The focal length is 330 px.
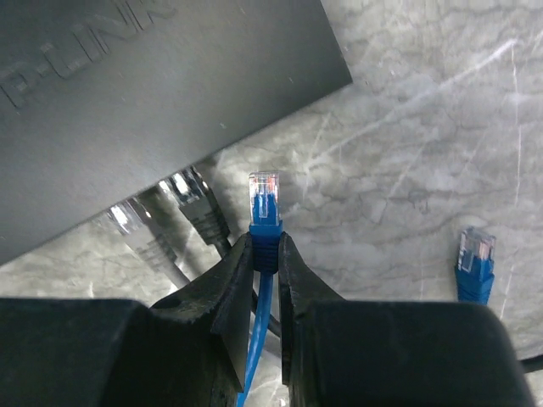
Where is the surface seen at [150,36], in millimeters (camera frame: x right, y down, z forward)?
(-40, -52, 103)

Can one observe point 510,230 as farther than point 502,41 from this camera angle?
Yes

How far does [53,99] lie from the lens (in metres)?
0.110

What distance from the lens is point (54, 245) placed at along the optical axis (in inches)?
6.18

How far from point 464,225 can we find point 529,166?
36 millimetres

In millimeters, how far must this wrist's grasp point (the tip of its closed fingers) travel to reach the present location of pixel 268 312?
31

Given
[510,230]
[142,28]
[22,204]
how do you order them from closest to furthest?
[142,28], [22,204], [510,230]

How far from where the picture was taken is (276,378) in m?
0.184

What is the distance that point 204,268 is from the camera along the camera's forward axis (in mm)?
161

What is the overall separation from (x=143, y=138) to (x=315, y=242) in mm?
86

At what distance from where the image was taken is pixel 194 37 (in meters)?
0.104

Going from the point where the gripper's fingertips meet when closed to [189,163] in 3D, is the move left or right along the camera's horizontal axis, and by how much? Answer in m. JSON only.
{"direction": "left", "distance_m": 0.026}

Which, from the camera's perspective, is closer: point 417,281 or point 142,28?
point 142,28

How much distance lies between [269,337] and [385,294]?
0.209ft

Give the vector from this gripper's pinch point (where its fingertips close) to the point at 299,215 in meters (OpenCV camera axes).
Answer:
(0.015, -0.012, 0.002)

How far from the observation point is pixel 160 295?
0.546 feet

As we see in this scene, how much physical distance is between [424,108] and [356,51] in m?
0.037

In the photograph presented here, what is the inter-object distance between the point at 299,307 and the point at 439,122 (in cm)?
10.6

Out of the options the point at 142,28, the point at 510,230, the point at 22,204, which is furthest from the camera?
the point at 510,230

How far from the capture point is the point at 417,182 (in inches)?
5.76

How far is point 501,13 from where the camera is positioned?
0.408ft

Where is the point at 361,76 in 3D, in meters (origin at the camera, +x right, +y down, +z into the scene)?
(0.033, -0.050, 0.132)

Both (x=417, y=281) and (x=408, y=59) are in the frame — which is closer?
(x=408, y=59)

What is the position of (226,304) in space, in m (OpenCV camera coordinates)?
(-0.012, 0.024, 0.077)

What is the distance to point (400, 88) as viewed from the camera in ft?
0.437

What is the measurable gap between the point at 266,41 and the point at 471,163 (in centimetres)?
10.1

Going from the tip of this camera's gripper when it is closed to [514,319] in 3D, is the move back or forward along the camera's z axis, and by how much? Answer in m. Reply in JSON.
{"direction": "forward", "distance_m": 0.022}
